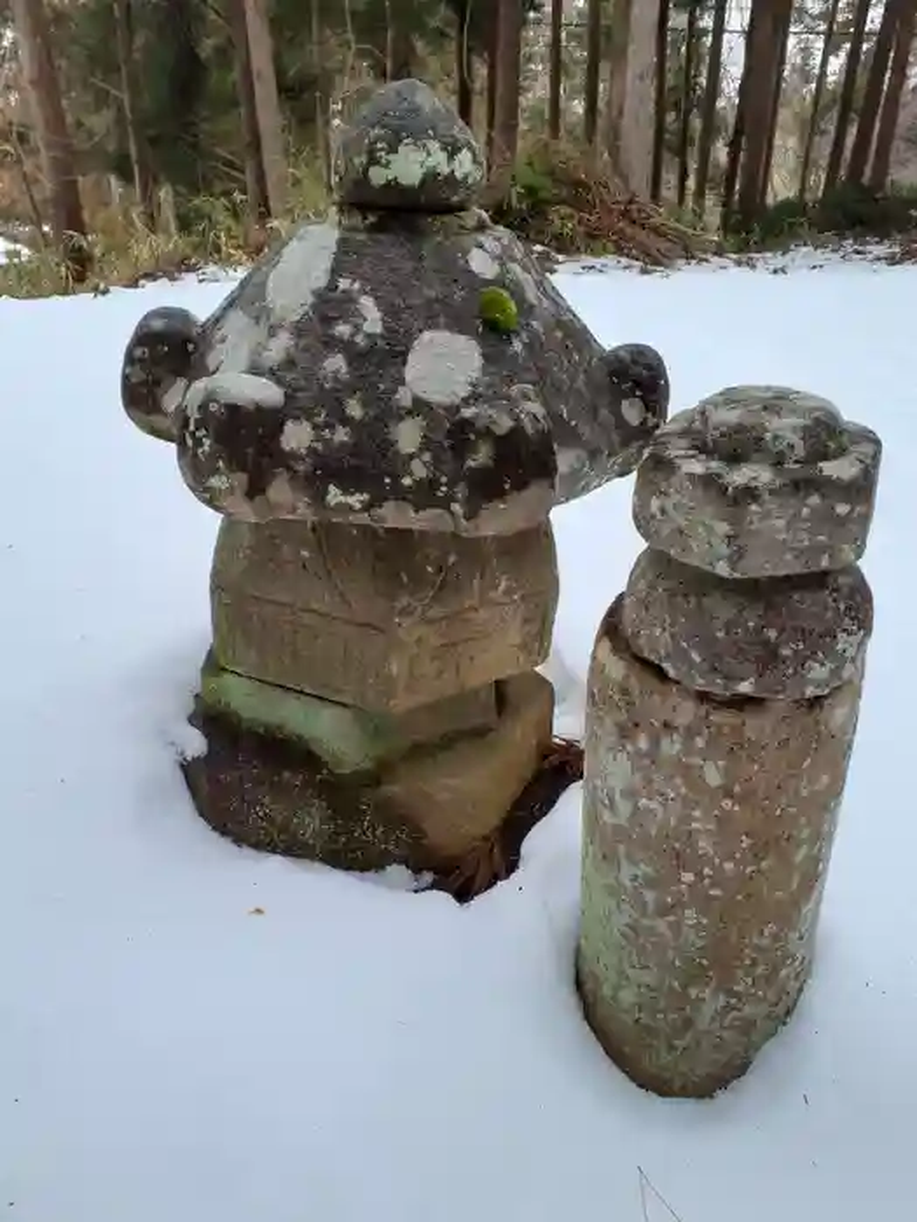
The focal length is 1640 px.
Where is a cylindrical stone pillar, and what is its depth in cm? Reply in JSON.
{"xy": [723, 734], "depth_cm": 150.8}
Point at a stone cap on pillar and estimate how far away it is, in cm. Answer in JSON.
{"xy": [395, 358], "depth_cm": 172.7}
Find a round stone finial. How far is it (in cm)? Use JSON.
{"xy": [758, 484], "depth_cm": 140.9}
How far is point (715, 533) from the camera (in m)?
1.427
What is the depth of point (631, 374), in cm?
190.1
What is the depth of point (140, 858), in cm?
198.2
